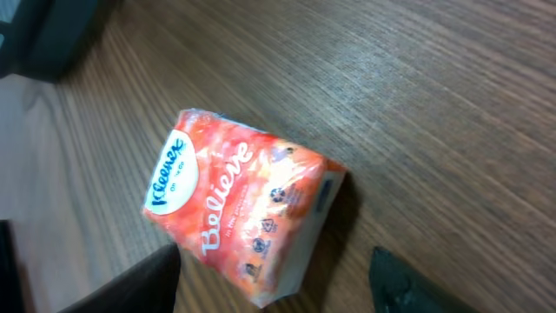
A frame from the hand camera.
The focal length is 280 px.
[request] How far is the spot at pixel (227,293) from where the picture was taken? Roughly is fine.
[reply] Depth: 5 inches.
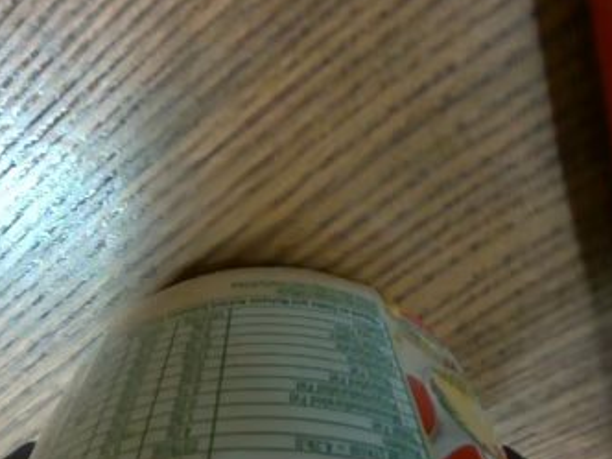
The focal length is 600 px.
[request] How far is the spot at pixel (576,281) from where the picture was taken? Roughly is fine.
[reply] Depth: 4 inches.
